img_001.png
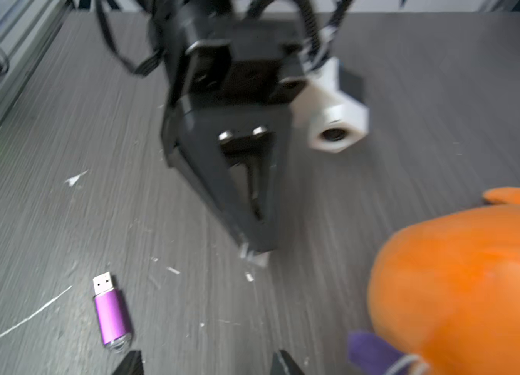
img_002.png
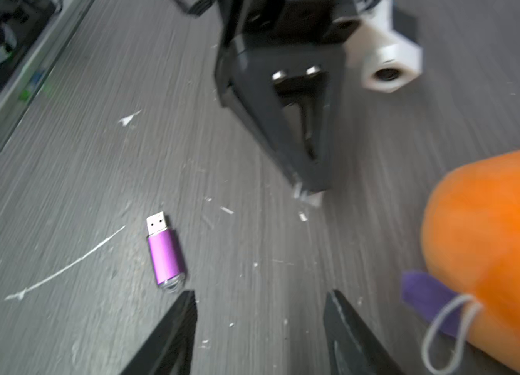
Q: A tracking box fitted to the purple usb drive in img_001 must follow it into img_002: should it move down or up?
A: Up
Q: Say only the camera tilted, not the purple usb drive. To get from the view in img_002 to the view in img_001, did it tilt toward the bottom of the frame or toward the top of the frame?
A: Toward the top of the frame
